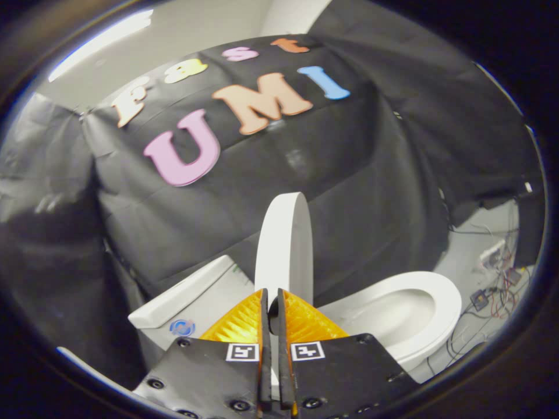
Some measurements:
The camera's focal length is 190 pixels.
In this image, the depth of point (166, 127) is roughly 62.0 cm.
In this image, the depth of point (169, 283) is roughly 58.7 cm.
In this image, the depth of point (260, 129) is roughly 65.0 cm.
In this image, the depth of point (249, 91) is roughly 63.4 cm.
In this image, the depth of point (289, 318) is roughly 9.6 cm.
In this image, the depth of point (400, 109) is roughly 77.1 cm.
